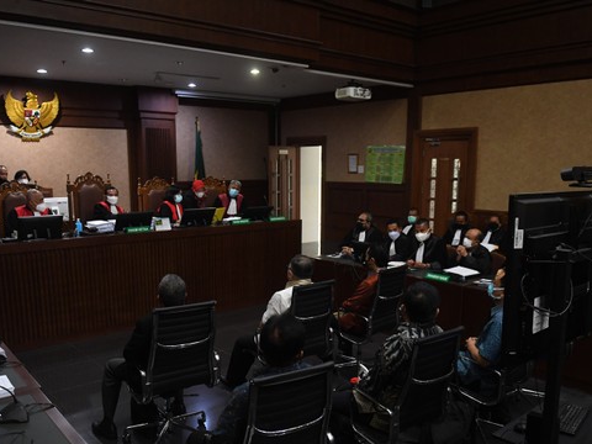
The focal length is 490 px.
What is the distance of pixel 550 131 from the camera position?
627 centimetres

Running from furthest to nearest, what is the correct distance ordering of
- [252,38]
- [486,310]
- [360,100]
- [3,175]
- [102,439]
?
1. [360,100]
2. [3,175]
3. [252,38]
4. [486,310]
5. [102,439]

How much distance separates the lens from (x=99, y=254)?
4.75m

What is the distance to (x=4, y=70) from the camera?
6.91 metres

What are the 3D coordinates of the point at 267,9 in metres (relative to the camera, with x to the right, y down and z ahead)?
(-0.32, -2.34, 5.40)

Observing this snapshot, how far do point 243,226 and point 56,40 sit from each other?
2.79 meters

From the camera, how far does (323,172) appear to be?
30.9 feet

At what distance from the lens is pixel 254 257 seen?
5.92 meters

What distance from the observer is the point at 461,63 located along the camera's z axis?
690 centimetres

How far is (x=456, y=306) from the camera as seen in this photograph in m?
4.35

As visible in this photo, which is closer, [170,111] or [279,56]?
[279,56]

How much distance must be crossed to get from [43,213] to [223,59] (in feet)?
9.23

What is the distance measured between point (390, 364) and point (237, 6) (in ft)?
13.9

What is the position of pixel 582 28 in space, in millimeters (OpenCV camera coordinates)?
(3310, -2229, 5762)

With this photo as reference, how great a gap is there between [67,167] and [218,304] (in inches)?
164

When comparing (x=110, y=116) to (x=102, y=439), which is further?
(x=110, y=116)

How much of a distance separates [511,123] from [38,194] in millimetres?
6040

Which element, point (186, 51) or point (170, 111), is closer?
point (186, 51)

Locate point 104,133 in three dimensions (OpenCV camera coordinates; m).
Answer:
(-3.29, -1.51, 8.33)

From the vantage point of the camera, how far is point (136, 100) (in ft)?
27.8

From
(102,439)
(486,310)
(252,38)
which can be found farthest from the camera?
(252,38)

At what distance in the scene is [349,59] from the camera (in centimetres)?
645

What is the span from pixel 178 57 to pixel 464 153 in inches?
164
